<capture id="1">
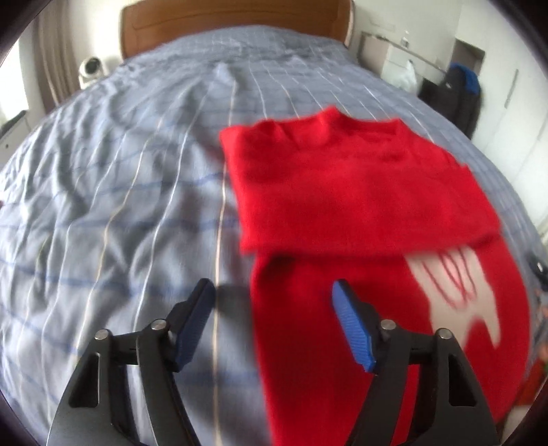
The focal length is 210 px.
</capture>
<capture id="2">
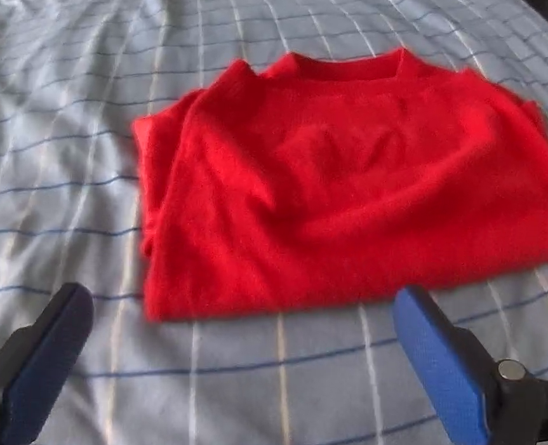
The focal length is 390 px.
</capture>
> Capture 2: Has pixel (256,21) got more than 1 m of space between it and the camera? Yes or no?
No.
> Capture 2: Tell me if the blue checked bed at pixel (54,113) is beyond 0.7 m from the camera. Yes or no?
No.
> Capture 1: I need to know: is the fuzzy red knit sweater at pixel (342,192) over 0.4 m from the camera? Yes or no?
No.
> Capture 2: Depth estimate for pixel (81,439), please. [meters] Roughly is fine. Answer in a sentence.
As far as I can tell, pixel (81,439) is 0.17 m from the camera.
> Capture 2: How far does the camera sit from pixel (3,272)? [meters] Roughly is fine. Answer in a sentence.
Seen from the camera, pixel (3,272) lies at a depth of 0.22 m.
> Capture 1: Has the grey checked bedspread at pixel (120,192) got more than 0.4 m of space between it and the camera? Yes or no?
No.
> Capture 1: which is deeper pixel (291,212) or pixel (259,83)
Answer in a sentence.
Comparing pixel (291,212) with pixel (259,83), the object at greater depth is pixel (259,83).
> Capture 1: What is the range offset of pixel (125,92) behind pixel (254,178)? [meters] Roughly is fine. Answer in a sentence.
Compared with pixel (254,178), pixel (125,92) is farther from the lens by 0.20 m.
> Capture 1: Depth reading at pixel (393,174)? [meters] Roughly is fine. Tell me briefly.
In camera coordinates, pixel (393,174) has a depth of 0.19 m.
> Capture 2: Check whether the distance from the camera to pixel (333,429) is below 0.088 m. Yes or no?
No.
